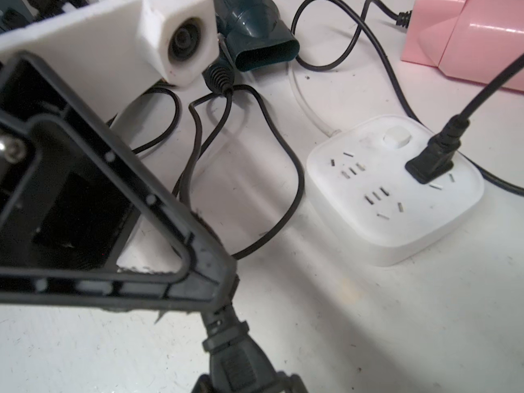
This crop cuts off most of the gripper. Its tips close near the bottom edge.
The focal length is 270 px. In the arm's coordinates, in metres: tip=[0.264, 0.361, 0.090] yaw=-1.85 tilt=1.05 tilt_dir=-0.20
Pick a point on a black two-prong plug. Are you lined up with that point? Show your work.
Black two-prong plug: at (241, 363)
Where the gripper would land if lowered straight down: (251, 389)
Error right in the image ≈ -0.002 m
Error up in the image ≈ 0.006 m
Image right, in the arm's axes = (cos(yaw), sin(yaw)) = (cos(-1.85), sin(-1.85)) = (-0.276, -0.961)
Image up, in the arm's axes = (-sin(yaw), cos(yaw)) = (0.961, -0.276)
Move = error right · image right + error up · image up = -0.002 · (-0.276, -0.961) + 0.006 · (0.961, -0.276) = (0.006, 0.000) m
Goal = tip + move = (0.264, 0.361) + (0.006, 0.000) = (0.270, 0.361) m
Length of the move = √(0.006² + 0.000²) = 0.006 m
Lined up (within 0.02 m)? 0.006 < 0.02, so yes
